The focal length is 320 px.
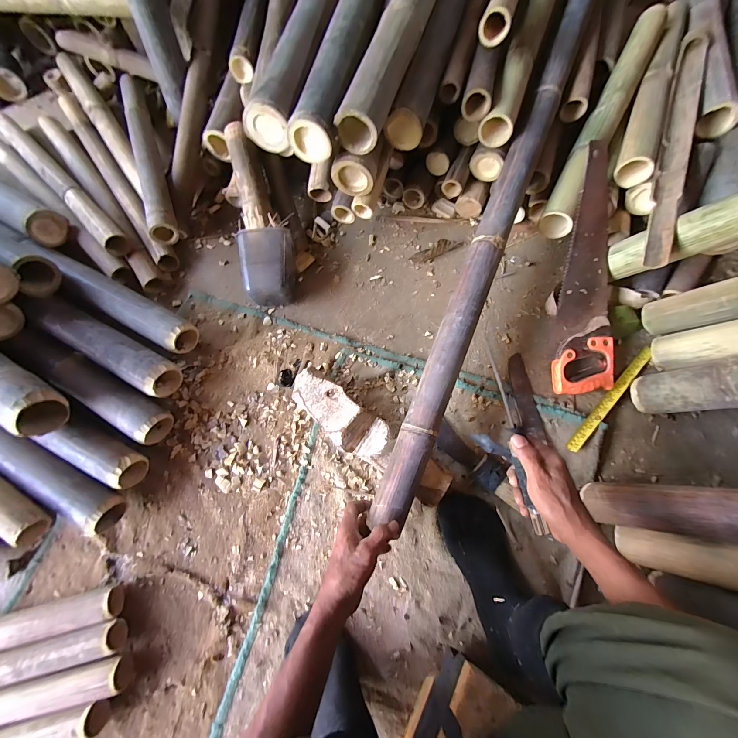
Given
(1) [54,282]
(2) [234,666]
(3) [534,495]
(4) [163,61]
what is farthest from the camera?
(4) [163,61]

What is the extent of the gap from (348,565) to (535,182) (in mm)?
834

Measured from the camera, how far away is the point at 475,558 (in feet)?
1.624

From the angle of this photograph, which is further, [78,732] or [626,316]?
[626,316]

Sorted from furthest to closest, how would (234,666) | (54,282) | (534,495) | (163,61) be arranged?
(163,61)
(54,282)
(234,666)
(534,495)

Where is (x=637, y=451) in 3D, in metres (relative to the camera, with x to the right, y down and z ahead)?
(0.503, 0.154, 0.592)

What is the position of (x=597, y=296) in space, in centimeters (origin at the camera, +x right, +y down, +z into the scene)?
(44.9, -14.2, 62.0)

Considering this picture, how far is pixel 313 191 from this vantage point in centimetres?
70.3

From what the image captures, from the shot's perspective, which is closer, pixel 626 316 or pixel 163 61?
pixel 626 316

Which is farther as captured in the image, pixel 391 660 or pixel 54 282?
pixel 54 282

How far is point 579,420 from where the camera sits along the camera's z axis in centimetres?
60.5

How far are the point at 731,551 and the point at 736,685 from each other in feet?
1.346

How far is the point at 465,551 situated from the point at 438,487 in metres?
0.106

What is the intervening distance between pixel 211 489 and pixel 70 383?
0.329 m

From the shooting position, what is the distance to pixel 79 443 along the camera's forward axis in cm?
52.4

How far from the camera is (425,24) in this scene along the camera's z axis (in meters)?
0.561

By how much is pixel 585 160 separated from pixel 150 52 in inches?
38.95

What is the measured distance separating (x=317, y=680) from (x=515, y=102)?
0.959 meters

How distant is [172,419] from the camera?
1.943ft

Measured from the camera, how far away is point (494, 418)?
610 mm

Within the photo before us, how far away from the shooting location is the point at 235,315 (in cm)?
69.0

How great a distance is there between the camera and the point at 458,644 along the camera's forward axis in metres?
0.502

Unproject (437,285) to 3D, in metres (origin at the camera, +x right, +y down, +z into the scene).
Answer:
(0.155, -0.191, 0.716)
